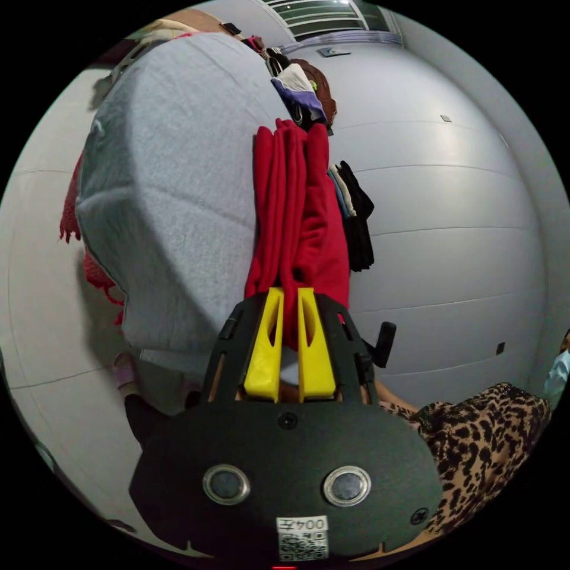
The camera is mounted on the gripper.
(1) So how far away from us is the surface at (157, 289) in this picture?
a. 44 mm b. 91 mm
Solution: b
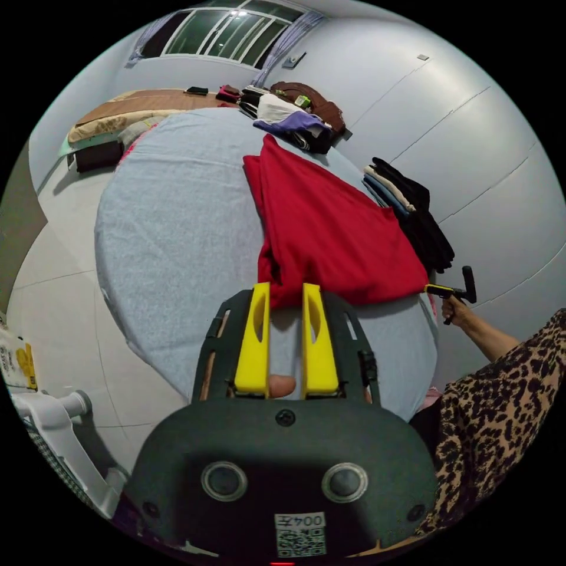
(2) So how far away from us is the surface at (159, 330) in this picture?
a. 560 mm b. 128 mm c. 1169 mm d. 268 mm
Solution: b
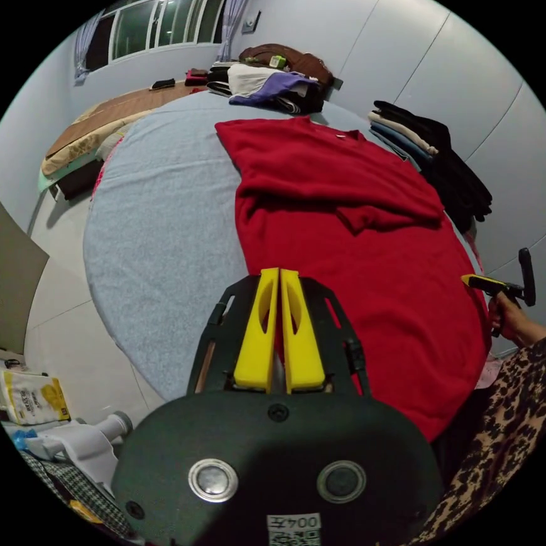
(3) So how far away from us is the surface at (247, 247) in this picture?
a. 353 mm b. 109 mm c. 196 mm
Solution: c
